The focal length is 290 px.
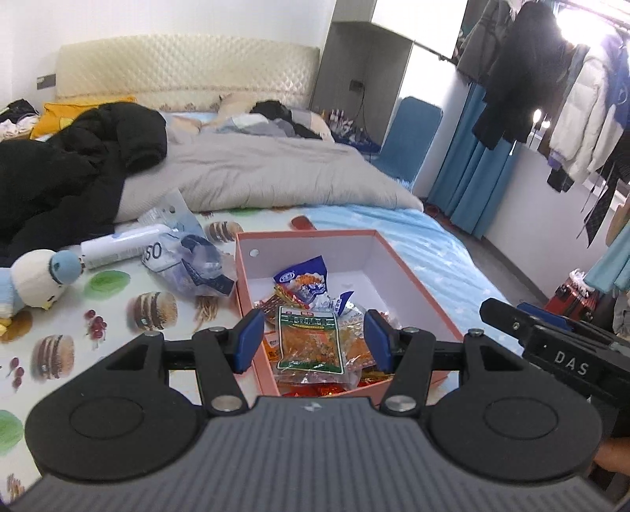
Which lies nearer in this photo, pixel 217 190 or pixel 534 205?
pixel 217 190

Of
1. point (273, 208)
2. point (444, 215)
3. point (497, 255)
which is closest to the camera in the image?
point (273, 208)

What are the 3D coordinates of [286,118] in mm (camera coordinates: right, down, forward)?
(-160, -709, 1518)

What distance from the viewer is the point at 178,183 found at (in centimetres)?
69.9

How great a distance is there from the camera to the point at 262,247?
22.08 inches

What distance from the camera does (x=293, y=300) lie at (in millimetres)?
546

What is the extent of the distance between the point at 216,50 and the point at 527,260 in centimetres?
264.6

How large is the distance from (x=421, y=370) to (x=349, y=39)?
7.379ft

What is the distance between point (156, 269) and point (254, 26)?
180.2cm

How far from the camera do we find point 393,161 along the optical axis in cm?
185.6

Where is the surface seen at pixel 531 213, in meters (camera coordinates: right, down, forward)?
(1.620, -0.254, 1.761)

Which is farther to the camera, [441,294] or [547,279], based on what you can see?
[547,279]

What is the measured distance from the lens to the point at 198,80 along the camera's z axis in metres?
1.533

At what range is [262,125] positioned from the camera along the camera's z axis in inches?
48.79

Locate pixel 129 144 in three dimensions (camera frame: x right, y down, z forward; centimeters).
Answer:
(-49.5, -27.3, 63.8)

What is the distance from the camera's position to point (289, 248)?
0.584 metres

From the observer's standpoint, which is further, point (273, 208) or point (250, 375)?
point (273, 208)

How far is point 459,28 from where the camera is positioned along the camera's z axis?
144.4cm

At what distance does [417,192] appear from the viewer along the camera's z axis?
7.916 feet

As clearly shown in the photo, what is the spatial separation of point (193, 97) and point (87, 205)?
1.354 meters

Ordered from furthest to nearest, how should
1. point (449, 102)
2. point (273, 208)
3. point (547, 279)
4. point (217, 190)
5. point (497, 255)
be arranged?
point (497, 255)
point (449, 102)
point (547, 279)
point (273, 208)
point (217, 190)

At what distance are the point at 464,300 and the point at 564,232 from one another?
1.636m

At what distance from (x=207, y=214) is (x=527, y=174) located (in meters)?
2.168
